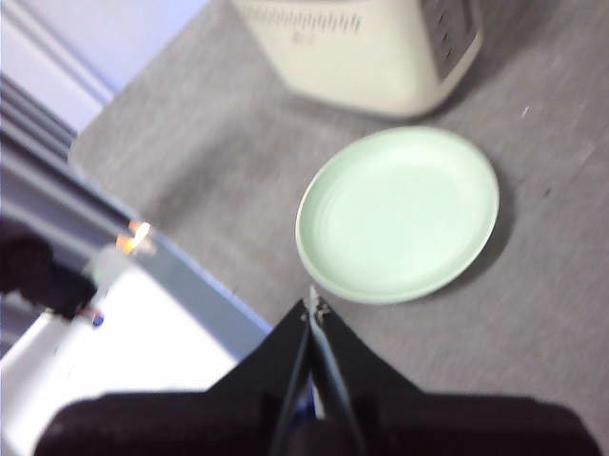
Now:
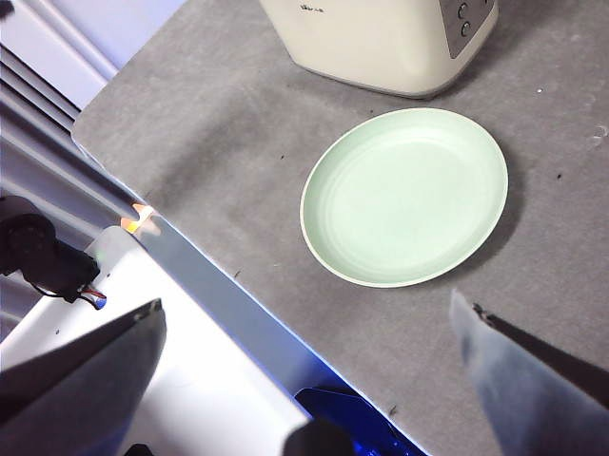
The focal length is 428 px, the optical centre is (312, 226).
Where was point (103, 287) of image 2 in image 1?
[101, 305]
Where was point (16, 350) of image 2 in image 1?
[14, 370]
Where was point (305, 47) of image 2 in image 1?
[299, 71]
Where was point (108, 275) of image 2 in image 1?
[105, 293]
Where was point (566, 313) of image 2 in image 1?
[559, 324]
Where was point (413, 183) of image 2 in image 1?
[406, 200]
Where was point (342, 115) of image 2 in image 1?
[334, 135]
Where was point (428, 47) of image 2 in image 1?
[418, 70]
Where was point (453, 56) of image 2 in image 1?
[442, 79]
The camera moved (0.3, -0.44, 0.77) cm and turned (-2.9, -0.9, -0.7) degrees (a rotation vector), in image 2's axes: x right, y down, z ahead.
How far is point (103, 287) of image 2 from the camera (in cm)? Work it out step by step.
Match in image 1: (101, 305)
Lens distortion: small
With the camera's turn undone = (101, 305) rotated by (2.9, 0.9, 0.7) degrees = (110, 280)
Disparity in x = 110 - 103 = 7 px, too small to triangulate
Depth by eye ~ 54.6 cm
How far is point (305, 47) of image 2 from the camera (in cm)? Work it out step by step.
Match in image 1: (299, 71)
Lens distortion: small
With the camera's turn undone = (299, 71) rotated by (2.9, 0.9, 0.7) degrees = (308, 46)
Disparity in x = 308 - 305 = 3 px, too small to triangulate
Depth by eye ~ 51.8 cm
